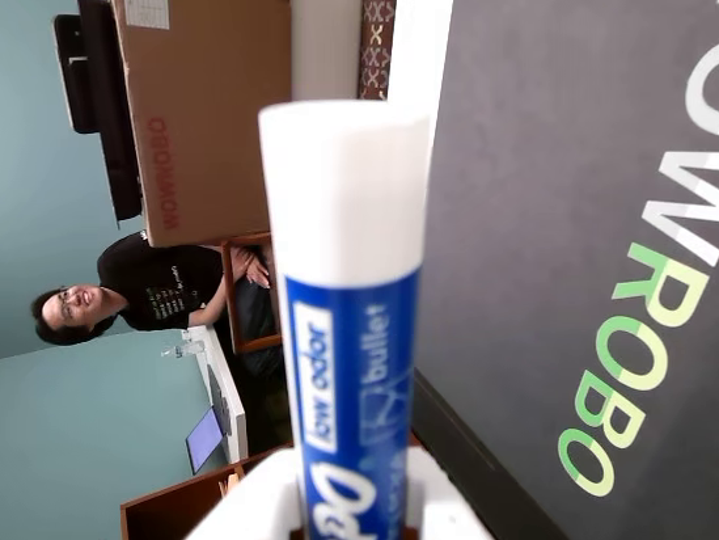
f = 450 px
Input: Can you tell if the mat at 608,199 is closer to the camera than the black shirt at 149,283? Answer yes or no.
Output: yes
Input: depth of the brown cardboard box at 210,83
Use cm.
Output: 62.1
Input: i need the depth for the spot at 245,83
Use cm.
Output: 63.8
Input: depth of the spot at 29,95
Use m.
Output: 2.187
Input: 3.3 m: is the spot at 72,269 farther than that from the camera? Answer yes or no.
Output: no
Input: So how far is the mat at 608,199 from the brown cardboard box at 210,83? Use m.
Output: 0.556
